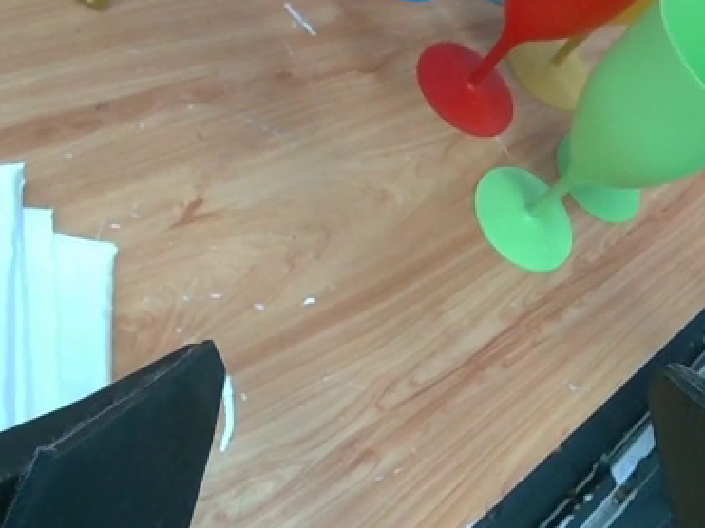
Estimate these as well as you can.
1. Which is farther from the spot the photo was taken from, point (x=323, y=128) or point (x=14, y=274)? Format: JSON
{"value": "point (x=323, y=128)"}
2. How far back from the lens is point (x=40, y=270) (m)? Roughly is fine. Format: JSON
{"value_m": 0.31}
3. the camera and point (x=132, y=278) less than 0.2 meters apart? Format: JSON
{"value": false}
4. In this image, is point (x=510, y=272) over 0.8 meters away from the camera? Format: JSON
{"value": false}
